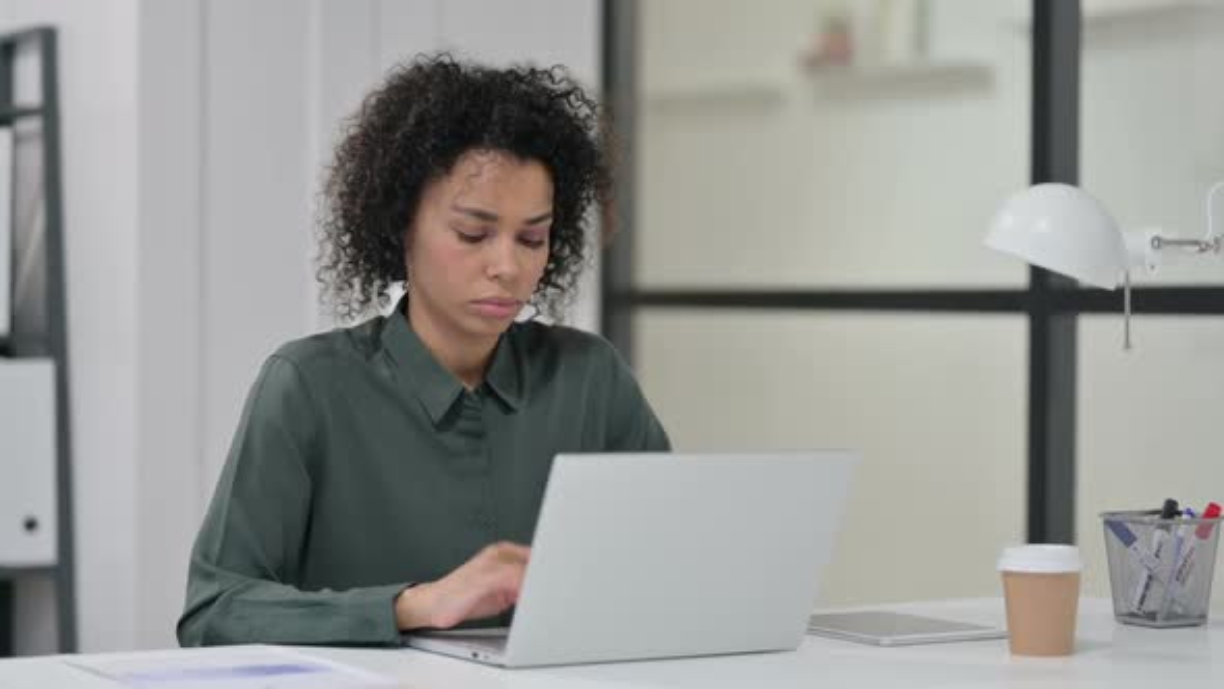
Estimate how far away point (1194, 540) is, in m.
2.318
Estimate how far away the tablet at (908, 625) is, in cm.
213.5
